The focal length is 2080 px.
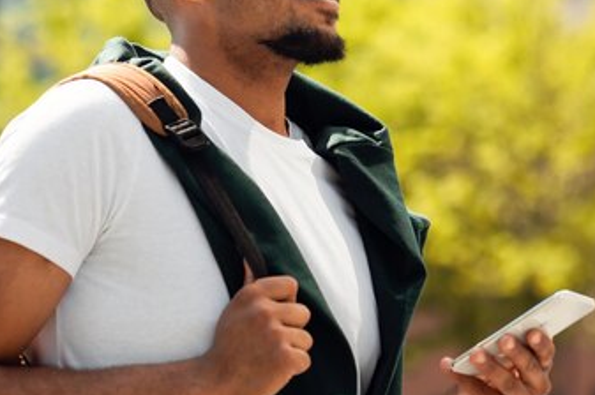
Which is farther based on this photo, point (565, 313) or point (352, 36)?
point (352, 36)

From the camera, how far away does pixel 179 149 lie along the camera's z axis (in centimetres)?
280

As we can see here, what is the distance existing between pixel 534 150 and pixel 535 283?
5.27 feet

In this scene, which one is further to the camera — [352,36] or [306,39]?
[352,36]

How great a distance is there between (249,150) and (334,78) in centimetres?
2191

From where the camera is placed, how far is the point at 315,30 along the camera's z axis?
2997 mm

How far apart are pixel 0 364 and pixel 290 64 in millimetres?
661

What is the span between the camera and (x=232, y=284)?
2.77 metres

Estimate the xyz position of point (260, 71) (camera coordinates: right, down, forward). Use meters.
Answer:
(-0.05, -0.18, 3.05)

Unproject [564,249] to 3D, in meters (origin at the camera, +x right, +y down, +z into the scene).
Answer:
(3.17, 0.62, 24.77)

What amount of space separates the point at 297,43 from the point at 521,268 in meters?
21.5

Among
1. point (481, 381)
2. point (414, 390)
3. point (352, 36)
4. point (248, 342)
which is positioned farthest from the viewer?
point (414, 390)

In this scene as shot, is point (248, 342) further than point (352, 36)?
No

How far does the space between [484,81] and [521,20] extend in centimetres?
98

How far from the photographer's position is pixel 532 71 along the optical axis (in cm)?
2502

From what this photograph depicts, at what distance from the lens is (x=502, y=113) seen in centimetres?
2470

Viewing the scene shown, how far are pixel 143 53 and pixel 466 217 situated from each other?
21.9 m

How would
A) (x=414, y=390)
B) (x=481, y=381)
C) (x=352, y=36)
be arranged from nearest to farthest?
(x=481, y=381) < (x=352, y=36) < (x=414, y=390)

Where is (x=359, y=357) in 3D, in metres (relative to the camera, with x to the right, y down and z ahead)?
(0.09, 0.23, 2.98)

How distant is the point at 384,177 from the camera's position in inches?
125

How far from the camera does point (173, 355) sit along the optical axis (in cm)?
274

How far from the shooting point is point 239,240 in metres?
2.76

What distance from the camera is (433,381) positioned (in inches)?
1584
